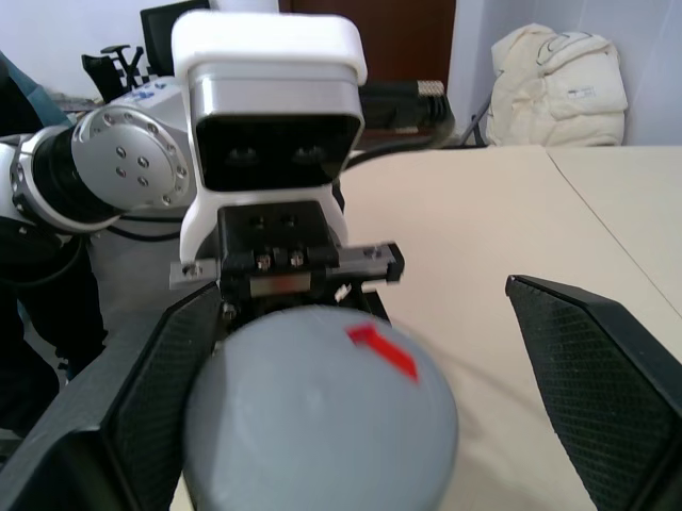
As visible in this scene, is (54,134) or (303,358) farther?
(54,134)

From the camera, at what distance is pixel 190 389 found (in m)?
0.074

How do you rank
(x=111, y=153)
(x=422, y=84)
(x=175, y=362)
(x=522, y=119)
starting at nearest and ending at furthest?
1. (x=175, y=362)
2. (x=422, y=84)
3. (x=111, y=153)
4. (x=522, y=119)

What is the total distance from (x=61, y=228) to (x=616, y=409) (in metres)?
0.296

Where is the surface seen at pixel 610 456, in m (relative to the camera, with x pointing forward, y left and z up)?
(0.066, -0.043, -0.032)

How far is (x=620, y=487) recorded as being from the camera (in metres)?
0.064

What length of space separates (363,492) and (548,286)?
0.054m

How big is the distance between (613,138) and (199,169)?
111.5 cm

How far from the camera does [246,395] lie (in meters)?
0.075

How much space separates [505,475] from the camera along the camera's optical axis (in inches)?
9.44

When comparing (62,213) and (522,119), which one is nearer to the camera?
(62,213)

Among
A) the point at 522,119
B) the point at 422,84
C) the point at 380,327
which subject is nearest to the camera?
the point at 380,327

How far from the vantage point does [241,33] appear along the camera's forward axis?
0.101 meters

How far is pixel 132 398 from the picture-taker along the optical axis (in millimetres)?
58

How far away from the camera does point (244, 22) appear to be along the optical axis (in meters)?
0.102

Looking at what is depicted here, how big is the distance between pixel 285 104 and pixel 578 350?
0.081 m

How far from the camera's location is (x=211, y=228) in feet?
0.501

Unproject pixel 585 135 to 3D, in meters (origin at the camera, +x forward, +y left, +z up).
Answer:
(0.987, -0.583, 0.278)

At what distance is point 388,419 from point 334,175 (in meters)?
0.083

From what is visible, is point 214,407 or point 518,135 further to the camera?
point 518,135

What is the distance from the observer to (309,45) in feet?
0.340

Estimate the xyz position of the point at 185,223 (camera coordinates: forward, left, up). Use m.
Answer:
(0.158, 0.057, 0.012)
